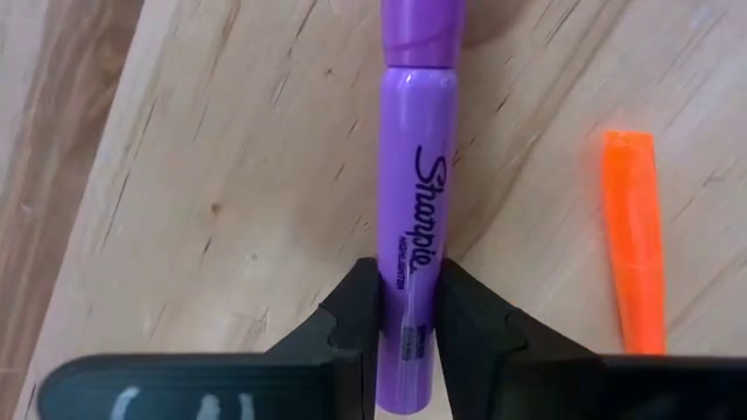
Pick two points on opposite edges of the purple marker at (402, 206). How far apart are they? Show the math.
Actual size ≈ 1.4 cm
Edges: (378, 206), (447, 207)
Size in pixels = √((447 - 378)² + (207 - 206)²) = 69 px
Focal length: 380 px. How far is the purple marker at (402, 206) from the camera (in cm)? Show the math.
Distance from the camera = focal length · actual size / size in pixels = 380 · 1.4 / 69 = 7.7 cm
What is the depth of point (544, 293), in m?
0.083
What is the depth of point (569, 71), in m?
0.070
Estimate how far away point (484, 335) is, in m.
0.065
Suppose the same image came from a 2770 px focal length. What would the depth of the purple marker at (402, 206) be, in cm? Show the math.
Distance from the camera = focal length · actual size / size in pixels = 2770 · 1.4 / 69 = 56.2 cm
